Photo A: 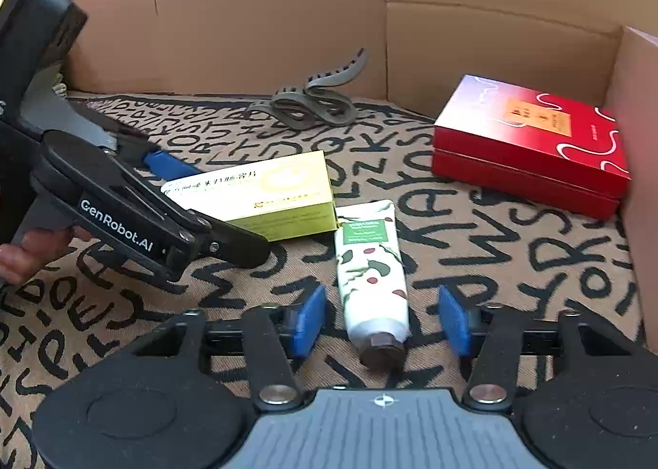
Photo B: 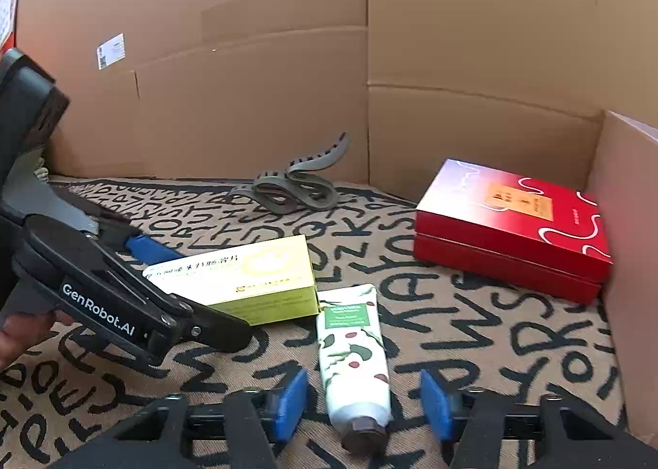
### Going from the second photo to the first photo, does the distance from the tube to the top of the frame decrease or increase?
decrease

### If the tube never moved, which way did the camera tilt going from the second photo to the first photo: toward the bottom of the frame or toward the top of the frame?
toward the bottom of the frame

